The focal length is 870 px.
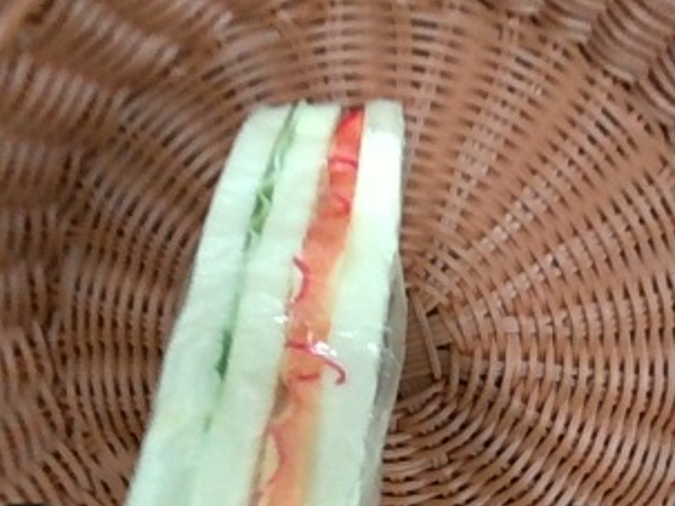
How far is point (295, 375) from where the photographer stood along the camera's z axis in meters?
0.189

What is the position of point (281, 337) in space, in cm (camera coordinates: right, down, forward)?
(-1.2, 1.9, 19.3)

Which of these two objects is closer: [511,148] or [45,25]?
[45,25]

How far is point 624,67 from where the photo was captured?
0.842 feet

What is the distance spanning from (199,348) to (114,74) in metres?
0.108

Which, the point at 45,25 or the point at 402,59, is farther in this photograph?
the point at 402,59

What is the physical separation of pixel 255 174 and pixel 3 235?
0.096 metres

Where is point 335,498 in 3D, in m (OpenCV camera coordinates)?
(0.000, 0.051, 0.181)

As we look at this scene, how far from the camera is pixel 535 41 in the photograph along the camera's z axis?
0.263 m

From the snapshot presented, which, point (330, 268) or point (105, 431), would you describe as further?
point (105, 431)

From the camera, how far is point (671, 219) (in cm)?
26.4

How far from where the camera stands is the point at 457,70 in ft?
0.864

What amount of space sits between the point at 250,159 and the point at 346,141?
25 millimetres

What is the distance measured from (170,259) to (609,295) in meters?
0.140

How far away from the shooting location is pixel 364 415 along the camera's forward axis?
0.623 feet

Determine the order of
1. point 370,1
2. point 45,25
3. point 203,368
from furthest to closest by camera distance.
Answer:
point 370,1
point 45,25
point 203,368

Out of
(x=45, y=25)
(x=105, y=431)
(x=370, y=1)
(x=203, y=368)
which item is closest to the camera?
(x=203, y=368)

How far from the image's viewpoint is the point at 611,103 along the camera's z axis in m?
0.263

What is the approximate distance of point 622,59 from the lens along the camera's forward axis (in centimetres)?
25.5

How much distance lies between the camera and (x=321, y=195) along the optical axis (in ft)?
0.690

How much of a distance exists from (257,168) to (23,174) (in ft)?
0.286

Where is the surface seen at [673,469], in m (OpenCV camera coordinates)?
(0.109, 0.070, 0.276)

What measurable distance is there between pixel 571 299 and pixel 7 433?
18.2 centimetres
